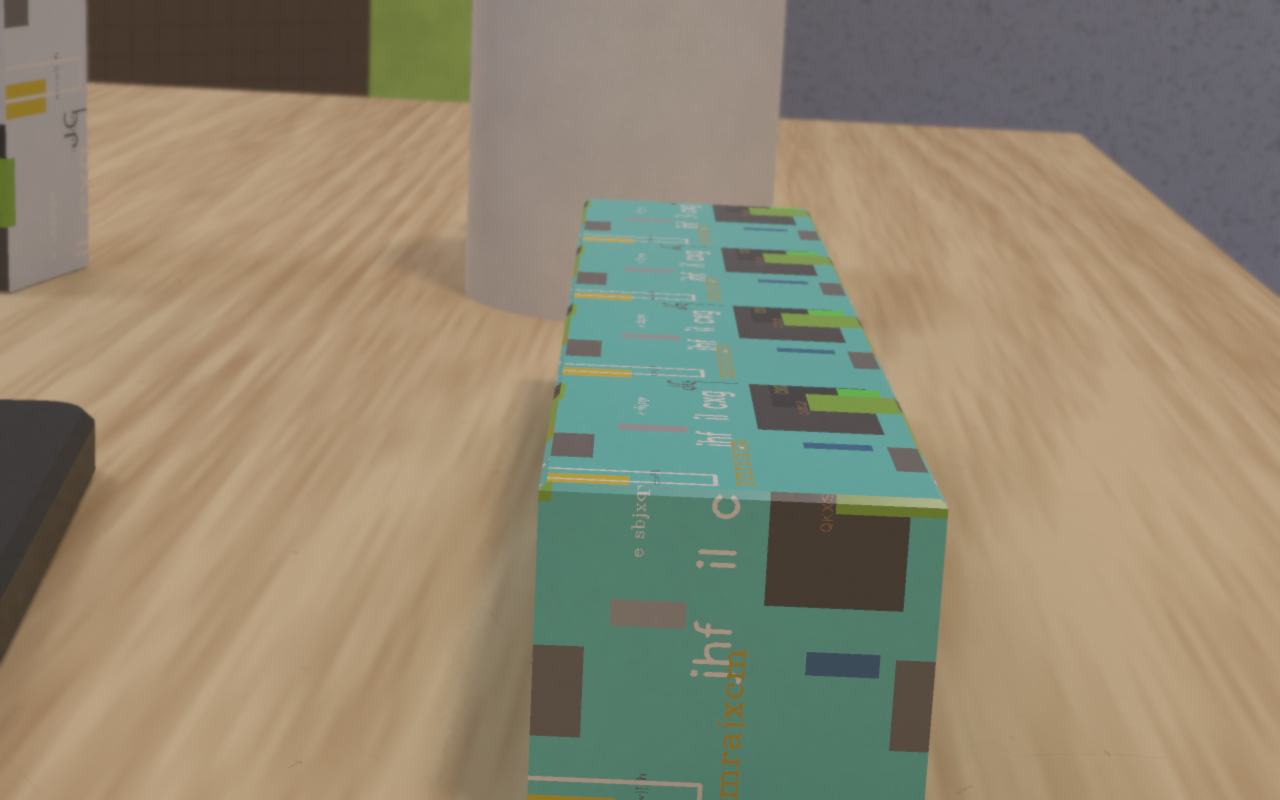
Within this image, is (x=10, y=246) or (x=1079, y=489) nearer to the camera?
(x=1079, y=489)

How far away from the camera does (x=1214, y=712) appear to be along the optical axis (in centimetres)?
29.6

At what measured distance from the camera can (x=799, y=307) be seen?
0.339 m

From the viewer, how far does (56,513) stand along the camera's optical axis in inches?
13.13

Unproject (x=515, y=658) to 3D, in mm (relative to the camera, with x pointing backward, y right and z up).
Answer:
(-304, -17, -35)

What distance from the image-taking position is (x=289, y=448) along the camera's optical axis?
403mm

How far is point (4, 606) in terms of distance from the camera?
0.290 metres

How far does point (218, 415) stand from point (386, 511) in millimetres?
69

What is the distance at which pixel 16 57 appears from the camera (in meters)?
0.514

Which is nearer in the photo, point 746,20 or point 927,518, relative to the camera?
point 927,518

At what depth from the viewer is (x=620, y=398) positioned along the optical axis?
0.910ft

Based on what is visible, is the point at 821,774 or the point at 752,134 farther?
the point at 752,134

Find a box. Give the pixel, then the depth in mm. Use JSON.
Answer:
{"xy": [728, 526], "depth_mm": 240}

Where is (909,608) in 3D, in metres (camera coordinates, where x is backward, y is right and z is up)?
(-0.242, 0.029, -0.022)

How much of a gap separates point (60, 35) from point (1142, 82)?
146.63 inches

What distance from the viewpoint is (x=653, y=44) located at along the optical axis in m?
0.506

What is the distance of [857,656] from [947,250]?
412mm

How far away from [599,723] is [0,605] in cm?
8.9
